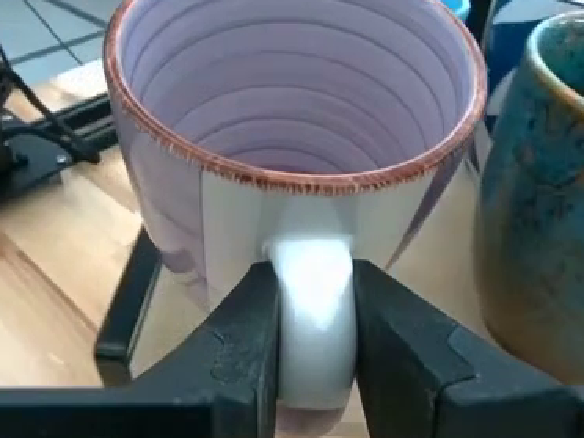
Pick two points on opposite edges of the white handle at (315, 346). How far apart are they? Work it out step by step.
Real span ≈ 3.2 cm
Edge pixels: (309, 237), (319, 408)
Span in pixels = √((319 − 309)² + (408 − 237)²) = 171 px
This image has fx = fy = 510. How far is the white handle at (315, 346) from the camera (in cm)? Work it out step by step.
Distance from the camera = focal length × real span ÷ span in pixels = 510 × 3.2 ÷ 171 = 9.5 cm
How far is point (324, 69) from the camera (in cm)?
15.9
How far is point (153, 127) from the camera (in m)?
0.102
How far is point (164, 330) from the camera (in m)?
0.202
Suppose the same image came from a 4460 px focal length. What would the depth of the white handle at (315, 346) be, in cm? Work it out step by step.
Distance from the camera = focal length × real span ÷ span in pixels = 4460 × 3.2 ÷ 171 = 83.5 cm
